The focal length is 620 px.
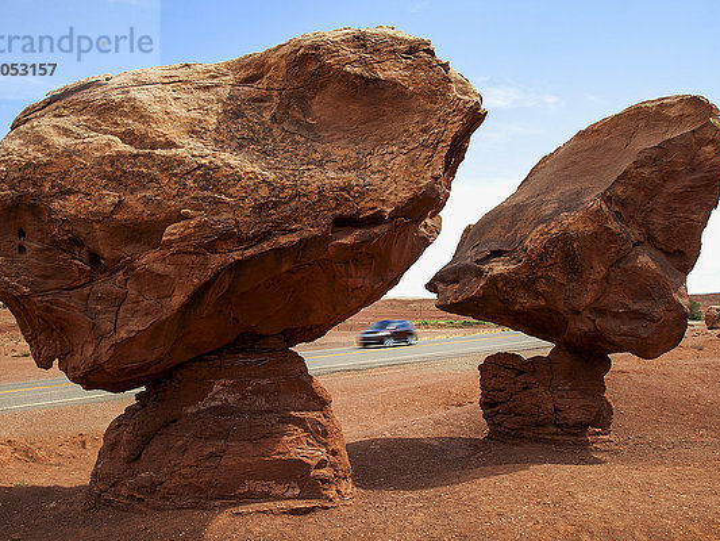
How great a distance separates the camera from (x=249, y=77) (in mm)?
6566

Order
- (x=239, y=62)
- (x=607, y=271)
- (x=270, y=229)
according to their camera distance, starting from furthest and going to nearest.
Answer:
(x=607, y=271) > (x=239, y=62) > (x=270, y=229)

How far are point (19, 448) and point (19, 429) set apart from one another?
4.33 ft

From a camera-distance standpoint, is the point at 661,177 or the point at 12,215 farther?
the point at 661,177

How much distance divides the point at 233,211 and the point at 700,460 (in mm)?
6832

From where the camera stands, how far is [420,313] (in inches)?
2743

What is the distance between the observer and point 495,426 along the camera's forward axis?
9735 millimetres

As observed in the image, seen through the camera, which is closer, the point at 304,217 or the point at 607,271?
the point at 304,217

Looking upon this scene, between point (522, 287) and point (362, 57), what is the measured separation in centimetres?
399

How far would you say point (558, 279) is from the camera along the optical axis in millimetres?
8257

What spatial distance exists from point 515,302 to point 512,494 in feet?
10.6

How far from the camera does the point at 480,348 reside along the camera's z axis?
87.1 ft

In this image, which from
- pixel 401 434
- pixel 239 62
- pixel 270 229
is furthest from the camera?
pixel 401 434

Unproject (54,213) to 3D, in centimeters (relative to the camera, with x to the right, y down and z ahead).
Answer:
(-273, -51, 558)

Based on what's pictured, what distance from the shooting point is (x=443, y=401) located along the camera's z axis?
14.1 metres

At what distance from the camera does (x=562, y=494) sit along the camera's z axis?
234 inches

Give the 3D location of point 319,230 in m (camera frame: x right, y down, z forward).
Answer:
(-0.37, -0.36, 5.65)

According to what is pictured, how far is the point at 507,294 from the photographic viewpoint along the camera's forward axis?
867 centimetres

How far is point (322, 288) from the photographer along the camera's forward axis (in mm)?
6396

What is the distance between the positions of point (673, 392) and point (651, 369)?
223 centimetres

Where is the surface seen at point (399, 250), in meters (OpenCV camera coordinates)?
(0.41, -0.21, 6.53)

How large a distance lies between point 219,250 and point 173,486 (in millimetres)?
2345

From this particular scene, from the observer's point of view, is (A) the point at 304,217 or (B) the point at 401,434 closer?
(A) the point at 304,217
